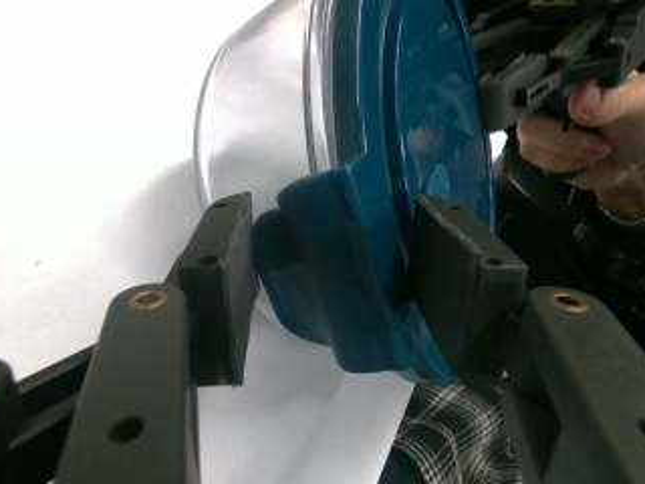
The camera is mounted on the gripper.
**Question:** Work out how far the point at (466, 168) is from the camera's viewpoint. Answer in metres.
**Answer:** 0.19

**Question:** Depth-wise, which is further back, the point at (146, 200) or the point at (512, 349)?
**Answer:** point at (146, 200)

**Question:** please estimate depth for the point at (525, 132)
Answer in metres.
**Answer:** 0.27

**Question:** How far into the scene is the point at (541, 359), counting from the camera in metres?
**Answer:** 0.07

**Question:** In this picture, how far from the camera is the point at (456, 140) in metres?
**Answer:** 0.18

